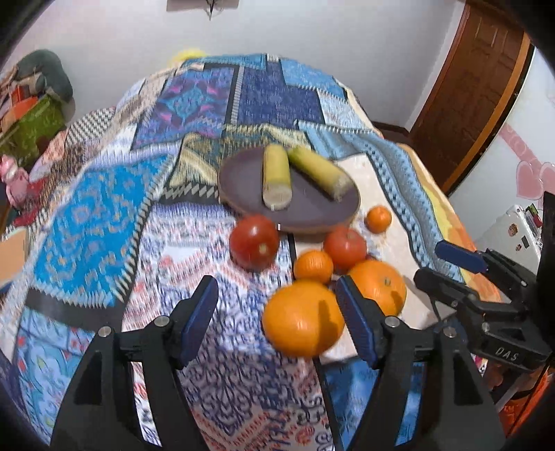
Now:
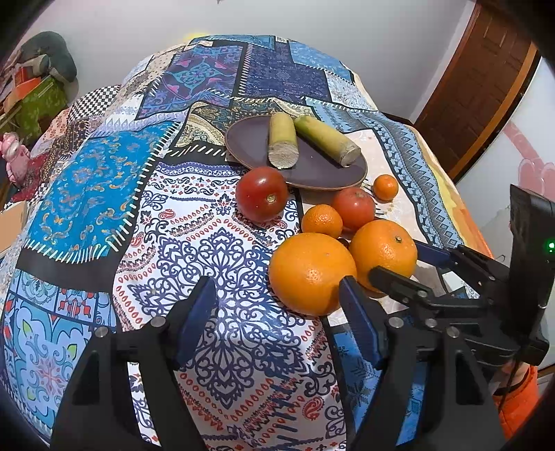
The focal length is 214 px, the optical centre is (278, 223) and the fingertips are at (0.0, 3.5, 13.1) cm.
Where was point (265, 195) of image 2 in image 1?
[258, 245]
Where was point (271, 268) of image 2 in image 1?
[265, 317]
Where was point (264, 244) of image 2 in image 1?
[258, 288]
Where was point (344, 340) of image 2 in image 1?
[334, 377]
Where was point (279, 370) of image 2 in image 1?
[274, 404]
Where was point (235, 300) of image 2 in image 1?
[233, 344]
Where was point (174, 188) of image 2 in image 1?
[170, 233]
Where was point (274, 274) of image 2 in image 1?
[267, 324]
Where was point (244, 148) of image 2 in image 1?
[237, 188]
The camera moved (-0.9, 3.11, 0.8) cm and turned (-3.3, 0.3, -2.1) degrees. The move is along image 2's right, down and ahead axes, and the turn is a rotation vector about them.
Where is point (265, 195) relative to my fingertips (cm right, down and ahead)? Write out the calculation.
Same point in image 1: (258, 245)
Lens distortion: small
With the camera's turn undone = (258, 245) rotated by (3.3, -0.3, 2.1) degrees = (256, 232)
Disparity in y = 232 - 195 = 37 px
Pixels from centre = 232 - 223 = 9 px
Depth = (focal length * move down - pixels from centre * move ahead) / disparity = (214 * 3.11 - 9 * 0.8) / 37 = (665.54 - 7.2) / 37 = 658.34 / 37 = 17.8 cm
Right of the camera = (x - centre x) * depth / focal length = (265 - 278) * 17.8 / 214 = -1.1 cm
Down from the camera = (y - centre y) * depth / focal length = (195 - 223) * 17.8 / 214 = -2.3 cm
From the fingertips = (right, down, depth) - fingertips = (-1.1, -2.3, 17.8) - (0.0, 3.5, 13.1) = (-1.1, -5.8, 4.7) cm
Between the fingers? no
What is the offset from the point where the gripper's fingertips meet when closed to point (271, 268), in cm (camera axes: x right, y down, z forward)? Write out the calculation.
Same point in image 1: (265, 317)
Lens distortion: too large to triangulate
Estimated depth ~ 14.3 cm
Right of the camera = (x - centre x) * depth / focal length = (271 - 278) * 14.3 / 214 = -0.5 cm
Down from the camera = (y - centre y) * depth / focal length = (268 - 223) * 14.3 / 214 = 3.0 cm
From the fingertips = (right, down, depth) - fingertips = (-0.5, 3.0, 14.3) - (0.0, 3.5, 13.1) = (-0.5, -0.5, 1.2) cm
Between the fingers? maybe
